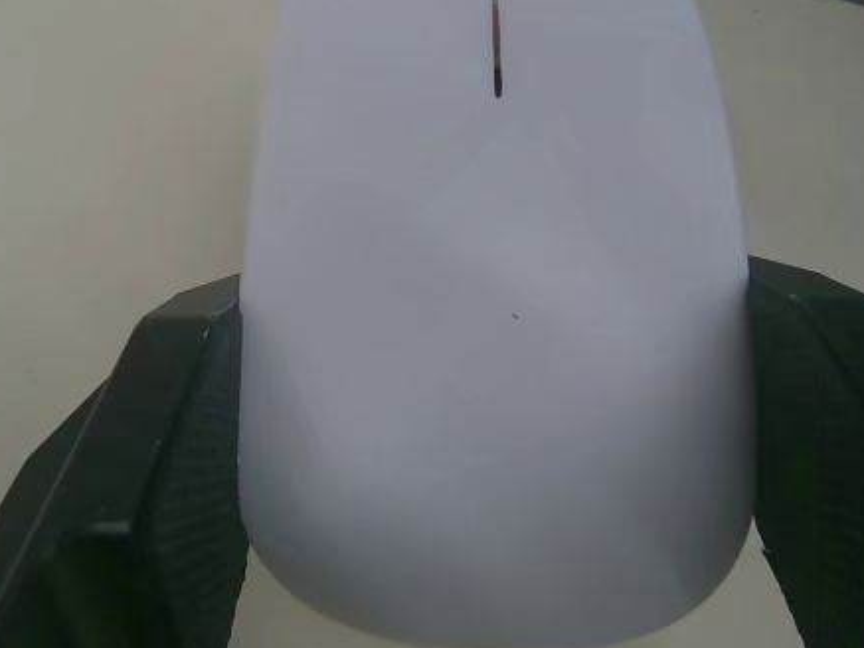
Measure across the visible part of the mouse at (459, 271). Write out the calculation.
Real size ≈ 5.5 cm
Edges: (244, 271), (746, 271)
Size in pixels = 746 − 244 = 502 px
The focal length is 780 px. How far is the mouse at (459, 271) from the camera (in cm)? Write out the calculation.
Depth = focal length × real size / size in pixels = 780 × 5.5 / 502 = 8.5 cm
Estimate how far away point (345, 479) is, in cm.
7.8
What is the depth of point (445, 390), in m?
0.079
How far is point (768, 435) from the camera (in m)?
0.079
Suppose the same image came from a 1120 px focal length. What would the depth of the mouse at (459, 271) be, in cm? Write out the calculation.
Depth = focal length × real size / size in pixels = 1120 × 5.5 / 502 = 12.3 cm
